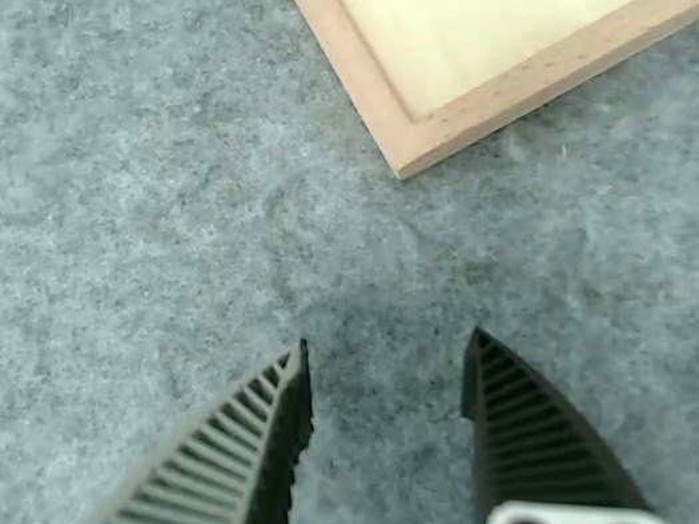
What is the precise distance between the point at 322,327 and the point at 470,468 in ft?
0.145

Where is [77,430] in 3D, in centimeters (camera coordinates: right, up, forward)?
(-6.4, -4.0, 14.5)

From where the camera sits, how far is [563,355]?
0.410 feet

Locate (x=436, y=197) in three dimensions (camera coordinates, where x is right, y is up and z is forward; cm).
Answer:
(2.0, 1.5, 14.0)

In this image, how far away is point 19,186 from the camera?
16.5 centimetres

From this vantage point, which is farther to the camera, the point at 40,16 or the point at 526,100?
the point at 40,16

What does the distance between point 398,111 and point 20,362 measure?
0.368 ft

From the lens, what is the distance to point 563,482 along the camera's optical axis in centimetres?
8.3

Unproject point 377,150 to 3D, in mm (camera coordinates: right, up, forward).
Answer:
(7, 27, 146)

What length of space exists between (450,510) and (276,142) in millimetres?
94

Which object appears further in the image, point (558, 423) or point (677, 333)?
point (677, 333)

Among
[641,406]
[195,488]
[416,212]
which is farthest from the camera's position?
[416,212]

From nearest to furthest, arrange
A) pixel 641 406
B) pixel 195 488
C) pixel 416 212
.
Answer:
pixel 195 488
pixel 641 406
pixel 416 212

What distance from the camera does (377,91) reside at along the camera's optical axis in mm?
147

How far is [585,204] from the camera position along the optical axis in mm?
132

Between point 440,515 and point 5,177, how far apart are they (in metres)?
0.141

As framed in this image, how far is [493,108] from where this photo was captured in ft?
0.454

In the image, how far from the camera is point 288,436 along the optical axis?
4.05 inches

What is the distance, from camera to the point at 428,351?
0.132m

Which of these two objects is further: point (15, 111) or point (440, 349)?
point (15, 111)

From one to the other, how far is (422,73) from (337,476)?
0.096 meters

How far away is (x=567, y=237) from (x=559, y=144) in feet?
0.073

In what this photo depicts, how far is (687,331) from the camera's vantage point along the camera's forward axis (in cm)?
12.1
